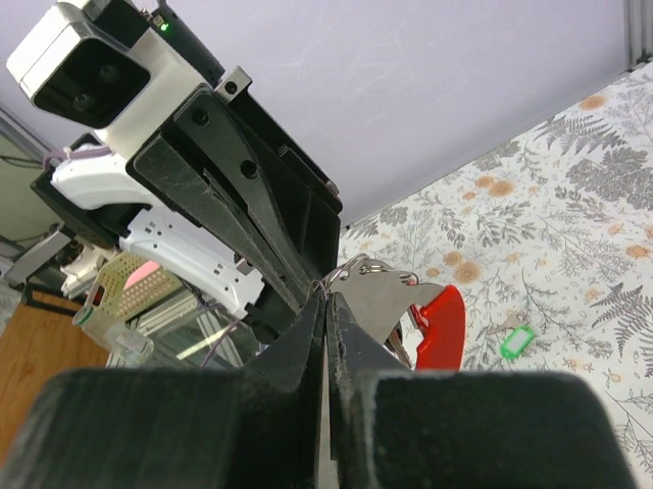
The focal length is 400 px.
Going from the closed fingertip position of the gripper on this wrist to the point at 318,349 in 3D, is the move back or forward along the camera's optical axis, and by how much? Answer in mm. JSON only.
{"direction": "back", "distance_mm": 56}

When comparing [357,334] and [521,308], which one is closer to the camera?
[357,334]

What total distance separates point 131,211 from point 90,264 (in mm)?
987

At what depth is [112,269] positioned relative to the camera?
1200 millimetres

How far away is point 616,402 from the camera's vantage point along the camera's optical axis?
0.402m

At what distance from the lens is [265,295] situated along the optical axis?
56.5 cm

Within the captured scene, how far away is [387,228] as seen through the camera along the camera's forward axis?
2.510 ft

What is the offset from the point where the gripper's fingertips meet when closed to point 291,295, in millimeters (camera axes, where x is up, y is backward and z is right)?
(-3, -32, -17)

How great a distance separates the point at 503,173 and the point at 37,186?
0.688 metres

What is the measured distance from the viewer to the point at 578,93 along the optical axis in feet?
2.523

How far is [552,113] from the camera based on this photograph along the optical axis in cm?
77.2

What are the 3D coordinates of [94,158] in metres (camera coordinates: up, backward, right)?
(0.093, -0.407, -0.243)

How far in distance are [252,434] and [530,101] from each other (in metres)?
0.910

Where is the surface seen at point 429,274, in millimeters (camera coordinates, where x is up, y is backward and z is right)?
(-41, -638, 158)

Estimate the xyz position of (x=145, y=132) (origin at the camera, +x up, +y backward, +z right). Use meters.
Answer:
(0.056, -0.191, -0.089)

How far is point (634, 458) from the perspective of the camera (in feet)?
1.206

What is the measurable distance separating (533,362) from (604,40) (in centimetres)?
64.7

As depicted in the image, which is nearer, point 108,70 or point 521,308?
point 108,70

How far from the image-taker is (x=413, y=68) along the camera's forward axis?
2.347ft

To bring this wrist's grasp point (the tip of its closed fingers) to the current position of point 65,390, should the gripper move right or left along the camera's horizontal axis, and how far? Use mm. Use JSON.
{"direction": "left", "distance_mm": 22}

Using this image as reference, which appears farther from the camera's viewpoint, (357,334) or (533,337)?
(533,337)

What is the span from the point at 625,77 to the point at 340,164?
1.761ft

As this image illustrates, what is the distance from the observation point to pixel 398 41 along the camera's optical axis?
2.244 ft

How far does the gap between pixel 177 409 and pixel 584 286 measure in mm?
572

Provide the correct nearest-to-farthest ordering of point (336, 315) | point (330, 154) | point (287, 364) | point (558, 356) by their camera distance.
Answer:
point (287, 364)
point (336, 315)
point (558, 356)
point (330, 154)

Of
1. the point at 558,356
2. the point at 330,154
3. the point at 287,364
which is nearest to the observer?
the point at 287,364

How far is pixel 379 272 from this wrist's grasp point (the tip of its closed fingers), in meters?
0.026
